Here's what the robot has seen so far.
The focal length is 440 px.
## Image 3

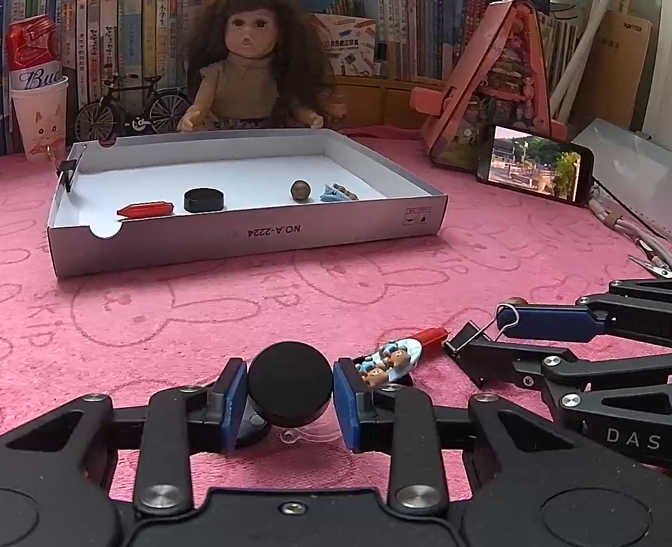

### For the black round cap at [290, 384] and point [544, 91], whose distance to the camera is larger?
The more distant is point [544, 91].

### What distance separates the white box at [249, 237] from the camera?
It's roughly 287 millimetres from the lens.

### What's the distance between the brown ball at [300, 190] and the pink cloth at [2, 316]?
I'd say 271 millimetres.

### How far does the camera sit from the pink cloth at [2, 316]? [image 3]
That's 198 millimetres.

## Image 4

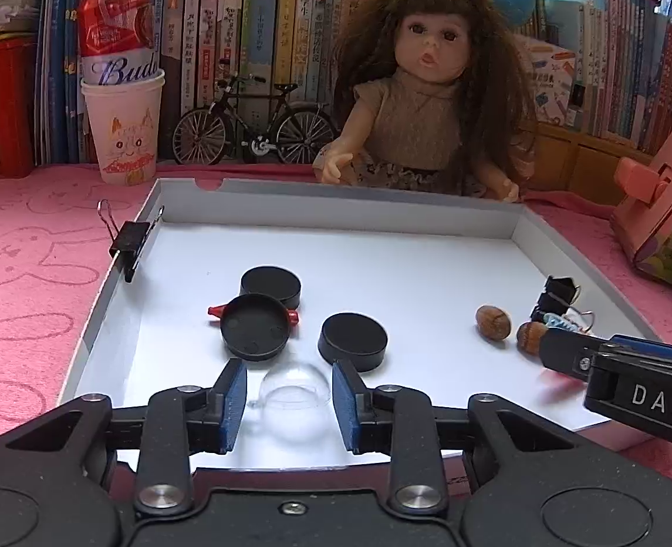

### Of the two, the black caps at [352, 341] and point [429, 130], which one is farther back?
I think point [429, 130].

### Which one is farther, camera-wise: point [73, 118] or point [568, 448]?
Point [73, 118] is further.

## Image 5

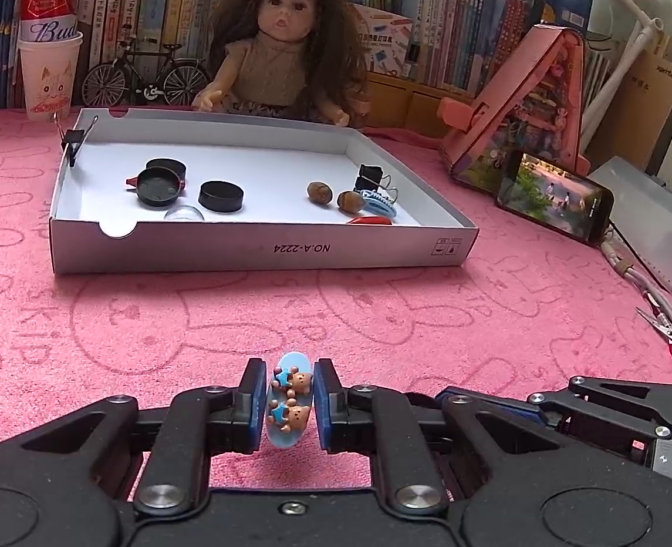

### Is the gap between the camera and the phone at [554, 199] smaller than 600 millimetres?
Yes.

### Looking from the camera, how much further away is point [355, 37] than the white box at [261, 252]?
Estimated 209 millimetres.

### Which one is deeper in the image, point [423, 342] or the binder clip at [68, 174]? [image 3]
My answer is the binder clip at [68, 174].

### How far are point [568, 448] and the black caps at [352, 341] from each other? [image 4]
The distance is about 140 millimetres.

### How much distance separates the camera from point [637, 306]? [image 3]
Close to 177 millimetres.

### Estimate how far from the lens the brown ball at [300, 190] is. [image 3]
About 392 millimetres from the camera.

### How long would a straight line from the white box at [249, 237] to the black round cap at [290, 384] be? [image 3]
~157 millimetres

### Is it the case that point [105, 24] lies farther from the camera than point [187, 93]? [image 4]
No.

